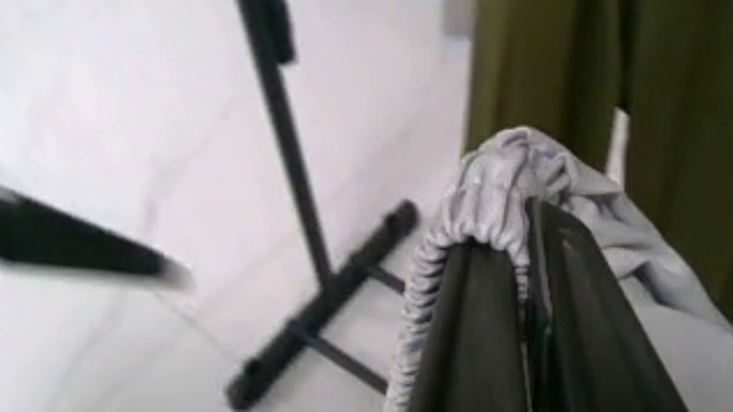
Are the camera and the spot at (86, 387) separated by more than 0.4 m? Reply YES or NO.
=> YES.
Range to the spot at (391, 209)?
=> The spot at (391, 209) sits about 1.232 m away.
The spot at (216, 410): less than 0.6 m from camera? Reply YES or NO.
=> NO.
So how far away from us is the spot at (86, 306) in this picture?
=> Close to 1.171 m.
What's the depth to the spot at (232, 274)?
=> It's roughly 1.181 m from the lens.
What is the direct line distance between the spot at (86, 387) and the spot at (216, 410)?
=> Around 0.193 m, point to point.
